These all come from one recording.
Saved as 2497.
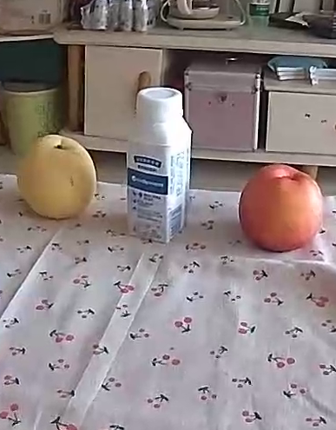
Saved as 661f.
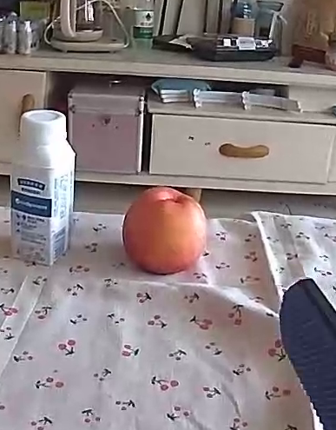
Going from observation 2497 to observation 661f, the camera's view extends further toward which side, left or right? right
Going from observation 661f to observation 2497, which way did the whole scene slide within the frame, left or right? right
